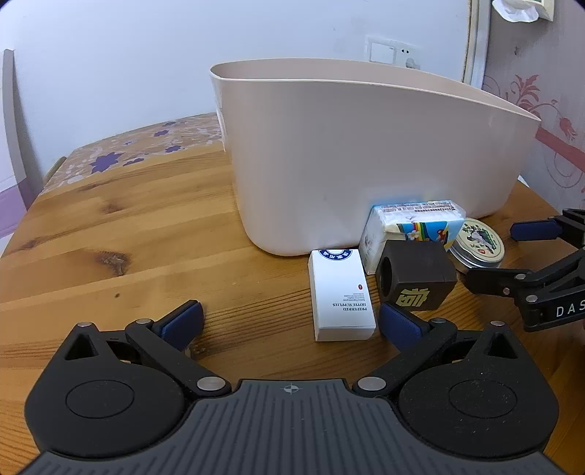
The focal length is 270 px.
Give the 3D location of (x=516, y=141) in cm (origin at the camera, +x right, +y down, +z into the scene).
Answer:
(18.0, -7.9, 15.4)

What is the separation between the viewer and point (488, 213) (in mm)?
218

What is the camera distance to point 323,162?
131mm

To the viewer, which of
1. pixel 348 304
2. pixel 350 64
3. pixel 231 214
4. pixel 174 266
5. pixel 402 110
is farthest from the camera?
pixel 350 64

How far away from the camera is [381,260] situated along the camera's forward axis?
6.26 inches

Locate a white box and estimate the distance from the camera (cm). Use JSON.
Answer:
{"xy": [340, 293], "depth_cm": 15.1}

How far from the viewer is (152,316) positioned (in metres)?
0.15

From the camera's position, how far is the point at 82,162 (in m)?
0.35

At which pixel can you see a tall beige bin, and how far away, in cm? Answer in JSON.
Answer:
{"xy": [366, 158], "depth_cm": 13.3}

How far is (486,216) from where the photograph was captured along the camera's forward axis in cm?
23.8

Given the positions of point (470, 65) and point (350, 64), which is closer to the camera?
point (350, 64)

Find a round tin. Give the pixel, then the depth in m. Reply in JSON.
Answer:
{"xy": [478, 243], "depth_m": 0.173}

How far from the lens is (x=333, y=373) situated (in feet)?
0.42

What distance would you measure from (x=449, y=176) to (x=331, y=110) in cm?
9.9

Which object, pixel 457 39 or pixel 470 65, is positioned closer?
pixel 457 39

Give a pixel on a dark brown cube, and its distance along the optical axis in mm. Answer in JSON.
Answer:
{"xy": [417, 278], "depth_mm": 136}

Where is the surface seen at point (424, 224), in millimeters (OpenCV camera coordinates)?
(79, -10, 150)

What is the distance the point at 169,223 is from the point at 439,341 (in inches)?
8.64

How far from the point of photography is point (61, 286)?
162 millimetres

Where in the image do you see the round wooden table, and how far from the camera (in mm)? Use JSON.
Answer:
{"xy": [128, 238], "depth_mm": 207}

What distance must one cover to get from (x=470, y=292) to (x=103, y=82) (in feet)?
2.11

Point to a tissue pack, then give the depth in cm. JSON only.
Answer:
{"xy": [414, 227], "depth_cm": 15.0}

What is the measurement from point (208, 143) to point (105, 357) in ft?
1.16
